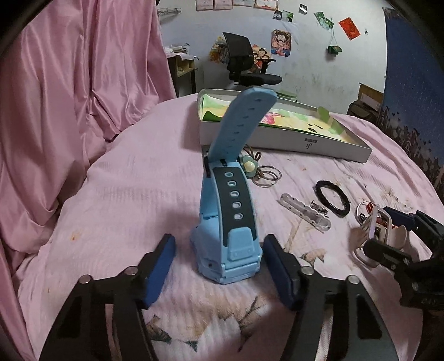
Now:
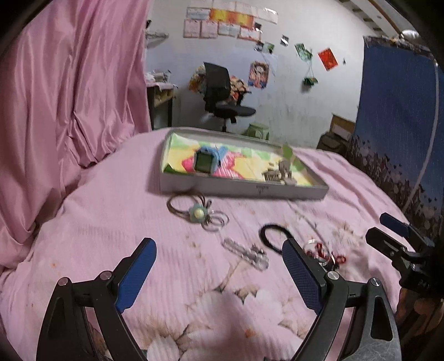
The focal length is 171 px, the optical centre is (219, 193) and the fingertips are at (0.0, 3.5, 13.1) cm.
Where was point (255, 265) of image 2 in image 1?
[316, 226]
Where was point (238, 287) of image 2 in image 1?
[303, 251]
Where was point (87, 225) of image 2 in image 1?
[115, 187]
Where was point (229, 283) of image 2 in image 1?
[293, 246]
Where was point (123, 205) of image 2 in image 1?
[157, 163]
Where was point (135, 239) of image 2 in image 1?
[176, 196]
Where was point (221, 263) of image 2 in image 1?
[282, 223]
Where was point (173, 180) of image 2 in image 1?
[213, 133]
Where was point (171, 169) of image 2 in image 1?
[212, 117]
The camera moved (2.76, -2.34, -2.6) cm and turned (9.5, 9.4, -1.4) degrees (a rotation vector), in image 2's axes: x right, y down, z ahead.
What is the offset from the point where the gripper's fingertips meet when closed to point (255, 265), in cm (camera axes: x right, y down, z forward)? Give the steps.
Same point in image 1: (316, 226)
Lens distortion: too large to triangulate
Depth: about 17.1 cm
Right of the camera: about 3.9 cm
Down from the camera: about 7.8 cm
From the fingertips = (right, down, depth) - fingertips = (3.9, 7.8, 17.1) - (0.0, 3.5, 13.1) = (3.9, 4.3, 4.0) cm
Between the fingers? no
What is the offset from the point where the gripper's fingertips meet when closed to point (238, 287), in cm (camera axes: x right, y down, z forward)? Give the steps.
Same point in image 1: (303, 251)
Lens distortion: too large to triangulate
Depth: about 13.9 cm
Right of the camera: about 1.7 cm
Down from the camera: about 8.6 cm
From the fingertips = (right, down, depth) - fingertips = (1.7, 8.6, 13.9) - (0.0, 3.5, 13.1) = (1.7, 5.1, 0.8) cm
Between the fingers? no
